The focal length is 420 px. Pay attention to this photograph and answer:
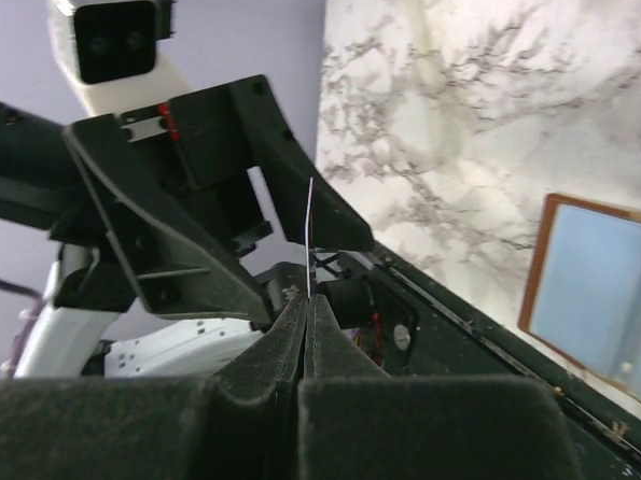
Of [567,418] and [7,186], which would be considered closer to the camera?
[7,186]

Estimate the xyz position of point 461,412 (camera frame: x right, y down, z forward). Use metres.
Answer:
(0.011, 0.013, 0.031)

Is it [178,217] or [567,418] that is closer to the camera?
[178,217]

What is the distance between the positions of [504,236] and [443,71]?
165mm

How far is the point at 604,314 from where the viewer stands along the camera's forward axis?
0.245m

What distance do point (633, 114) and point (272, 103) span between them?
0.671ft

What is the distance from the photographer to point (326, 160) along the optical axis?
2.158ft

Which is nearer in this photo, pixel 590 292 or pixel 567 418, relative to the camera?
pixel 590 292

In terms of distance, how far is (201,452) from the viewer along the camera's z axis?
0.112ft

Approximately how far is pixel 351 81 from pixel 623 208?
39.8 cm

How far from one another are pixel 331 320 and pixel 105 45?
0.181 m

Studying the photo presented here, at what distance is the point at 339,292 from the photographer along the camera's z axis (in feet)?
1.652

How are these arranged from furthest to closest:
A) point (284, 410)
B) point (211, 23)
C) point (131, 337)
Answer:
point (131, 337)
point (211, 23)
point (284, 410)

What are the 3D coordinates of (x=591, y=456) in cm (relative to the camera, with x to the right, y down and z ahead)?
(17.8, 14.2, 26.8)

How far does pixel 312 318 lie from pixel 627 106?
0.236 metres

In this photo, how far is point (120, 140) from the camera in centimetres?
19.3

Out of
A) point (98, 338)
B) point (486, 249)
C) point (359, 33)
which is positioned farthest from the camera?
point (359, 33)

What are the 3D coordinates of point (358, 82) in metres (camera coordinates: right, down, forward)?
(0.049, -0.203, 0.545)

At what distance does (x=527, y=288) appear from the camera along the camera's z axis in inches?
11.90

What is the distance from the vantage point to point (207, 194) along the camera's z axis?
238 millimetres

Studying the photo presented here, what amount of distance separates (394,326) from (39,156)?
371 mm

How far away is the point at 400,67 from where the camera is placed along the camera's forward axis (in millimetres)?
452

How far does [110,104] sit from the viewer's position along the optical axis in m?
0.216
